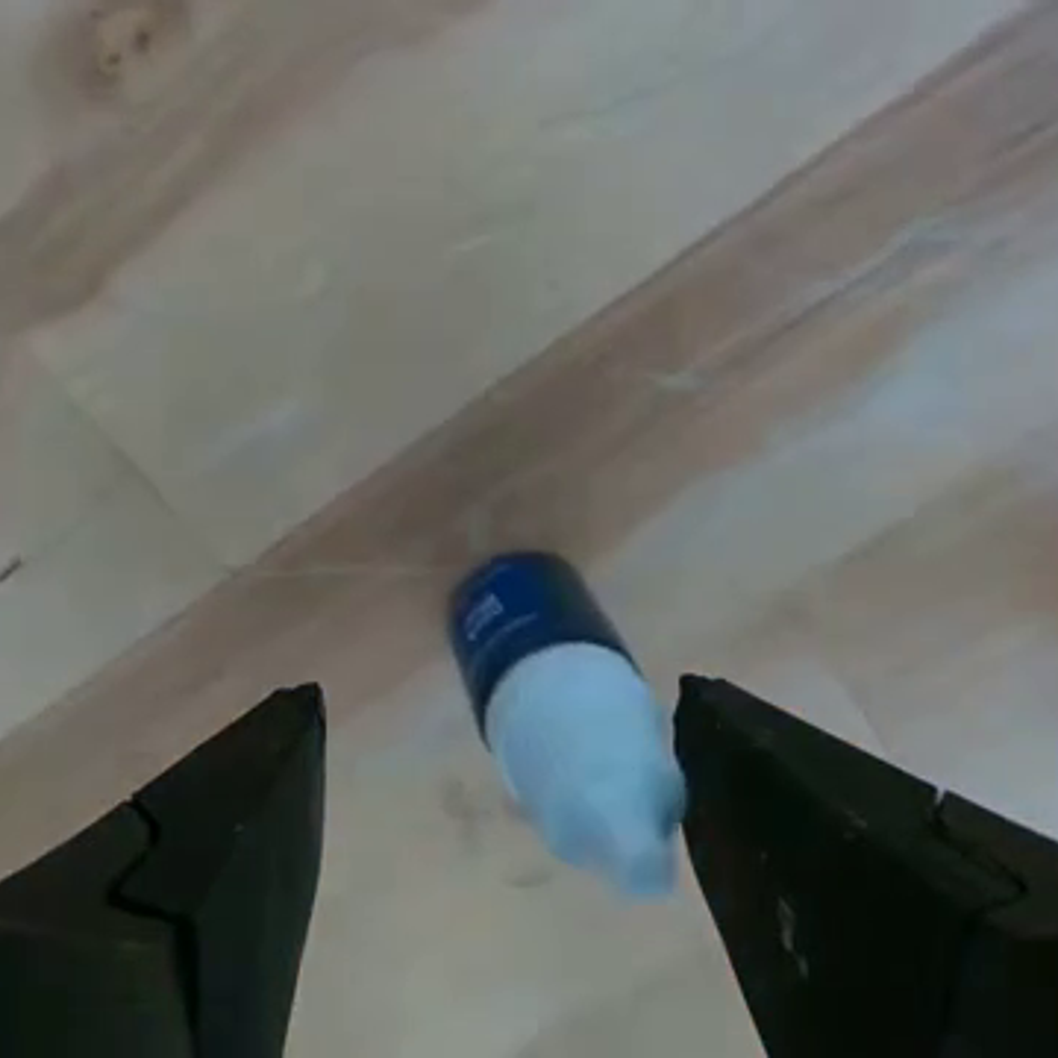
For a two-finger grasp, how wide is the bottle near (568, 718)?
0.7 inches
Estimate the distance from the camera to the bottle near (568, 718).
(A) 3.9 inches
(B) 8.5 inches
A
